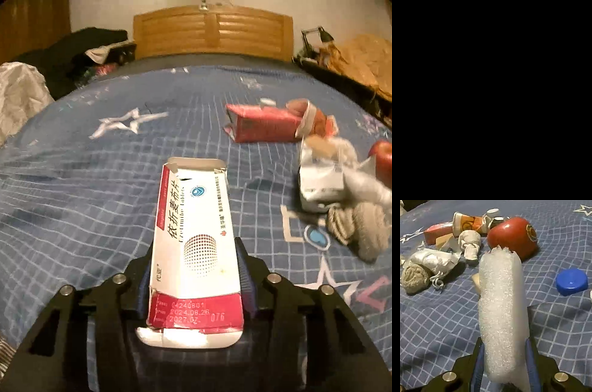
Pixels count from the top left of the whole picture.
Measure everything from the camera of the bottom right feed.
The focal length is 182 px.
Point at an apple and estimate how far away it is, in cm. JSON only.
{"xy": [513, 237], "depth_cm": 25.8}
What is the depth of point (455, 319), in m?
0.21
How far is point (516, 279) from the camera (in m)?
0.12
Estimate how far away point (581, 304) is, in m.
0.17
